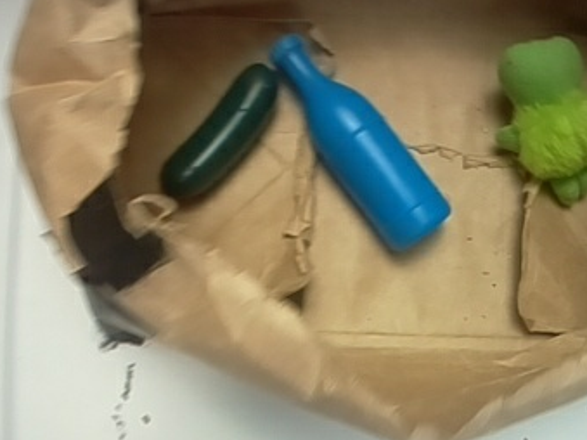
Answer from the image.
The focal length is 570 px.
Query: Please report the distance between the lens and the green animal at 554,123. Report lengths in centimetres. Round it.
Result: 25 cm
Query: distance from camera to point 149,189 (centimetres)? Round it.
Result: 28 cm
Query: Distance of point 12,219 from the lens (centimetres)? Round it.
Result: 28 cm
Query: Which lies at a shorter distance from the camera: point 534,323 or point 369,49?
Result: point 534,323
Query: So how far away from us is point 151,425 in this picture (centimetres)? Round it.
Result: 26 cm
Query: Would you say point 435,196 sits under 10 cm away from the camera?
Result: nope
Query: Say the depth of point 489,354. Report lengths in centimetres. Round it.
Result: 26 cm
